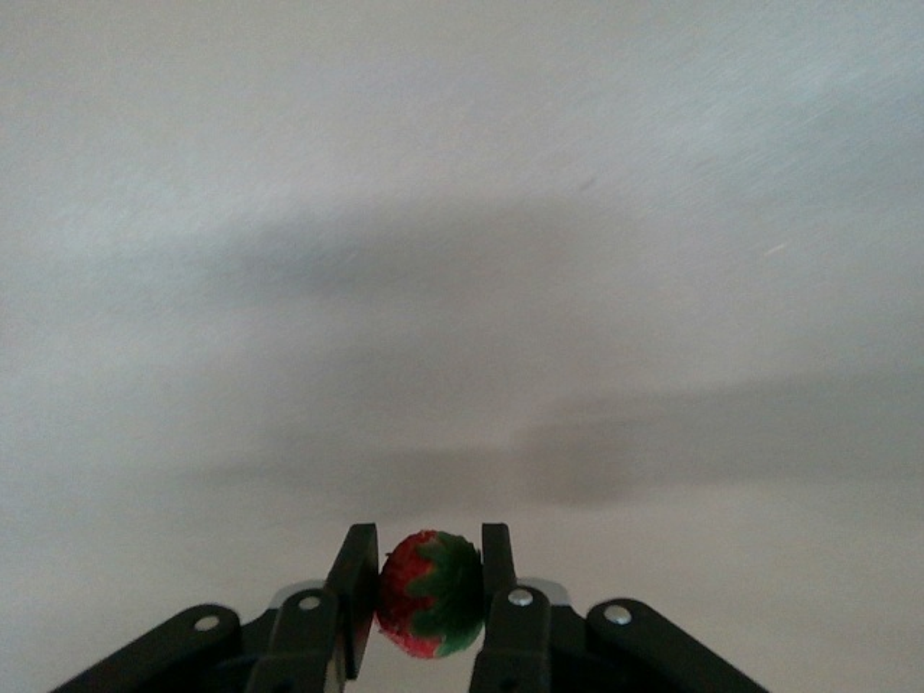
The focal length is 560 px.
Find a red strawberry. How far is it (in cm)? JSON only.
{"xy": [430, 591], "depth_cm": 13.9}
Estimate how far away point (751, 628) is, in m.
0.222
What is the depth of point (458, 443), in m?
0.222
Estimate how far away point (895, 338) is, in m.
0.183
